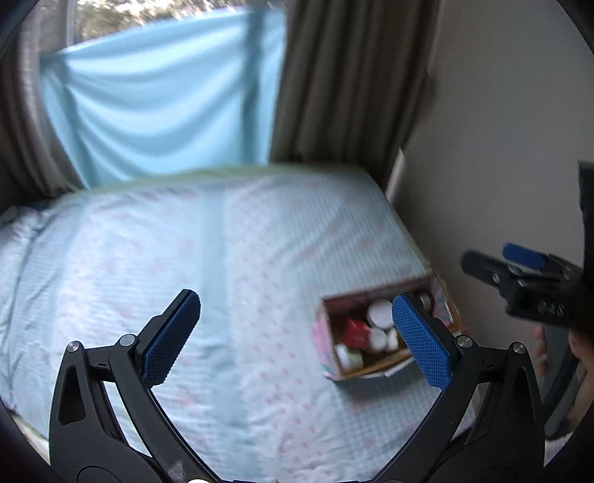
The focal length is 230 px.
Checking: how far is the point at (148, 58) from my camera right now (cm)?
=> 57.9 centimeters.
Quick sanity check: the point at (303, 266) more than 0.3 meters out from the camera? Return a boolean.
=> true
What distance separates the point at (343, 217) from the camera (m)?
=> It's 0.733 meters away.
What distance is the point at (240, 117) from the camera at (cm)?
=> About 91.9 centimeters.
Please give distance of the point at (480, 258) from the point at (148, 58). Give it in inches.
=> approx 44.0 inches
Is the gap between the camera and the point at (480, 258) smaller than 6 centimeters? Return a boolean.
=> false
